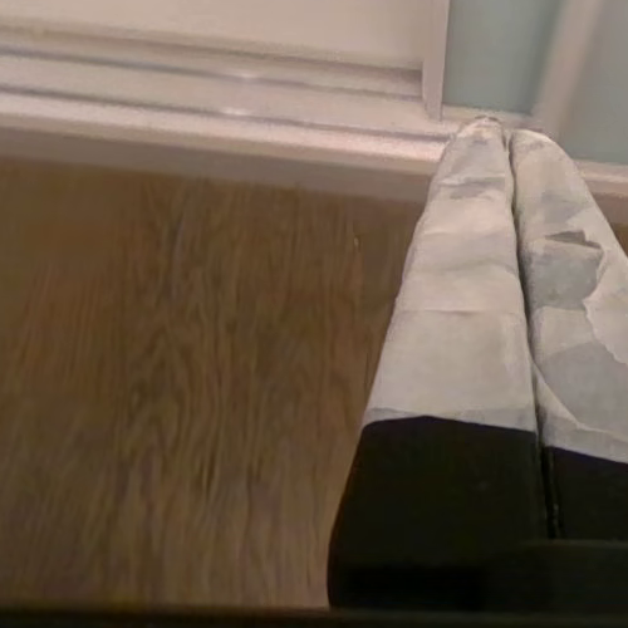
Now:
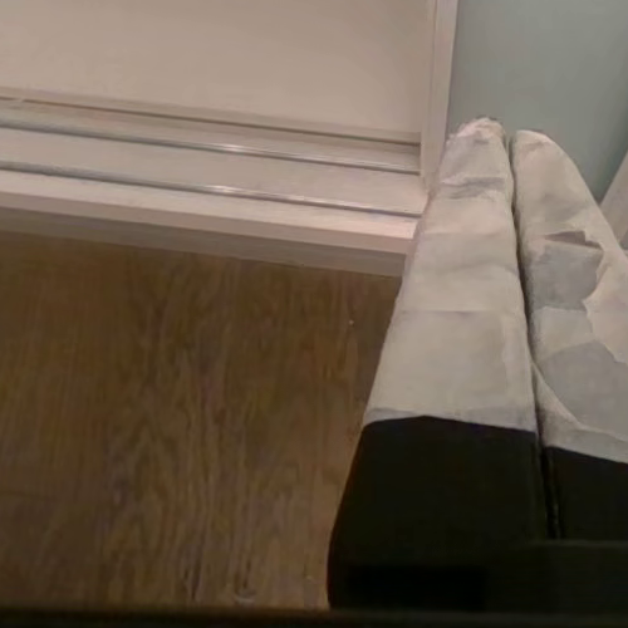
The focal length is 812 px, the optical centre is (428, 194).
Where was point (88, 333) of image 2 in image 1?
[106, 251]
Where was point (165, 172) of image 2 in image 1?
[179, 97]
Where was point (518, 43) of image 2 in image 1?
out of view
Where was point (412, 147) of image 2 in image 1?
[414, 75]
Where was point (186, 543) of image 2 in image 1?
[201, 441]
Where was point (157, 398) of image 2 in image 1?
[173, 310]
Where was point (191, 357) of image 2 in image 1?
[205, 273]
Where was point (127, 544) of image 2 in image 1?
[145, 442]
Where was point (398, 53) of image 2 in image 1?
out of view
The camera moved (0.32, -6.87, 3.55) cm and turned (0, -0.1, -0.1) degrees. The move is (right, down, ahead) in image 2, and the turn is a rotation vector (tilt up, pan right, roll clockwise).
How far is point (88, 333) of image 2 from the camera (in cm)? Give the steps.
Same point in image 1: (106, 251)
Lens distortion: small
Corrected for the turn = (106, 251) rotated by (0, 0.1, 0.1) degrees = (108, 250)
Shift in y = 250 − 333 = -83 px
Pixels from centre = 250 − 194 = 56 px
Depth = (focal length × move down − pixels from centre × move ahead) ÷ shift = (812 × (-6.87) − 56 × 3.55) ÷ (-83) = (-5578.44 − 198.8) ÷ (-83) = -5777.24 ÷ (-83) = 69.6 cm
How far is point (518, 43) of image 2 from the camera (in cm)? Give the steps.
Same point in image 1: out of view, so can't triangulate
Depth by eye ≈ 49.1 cm
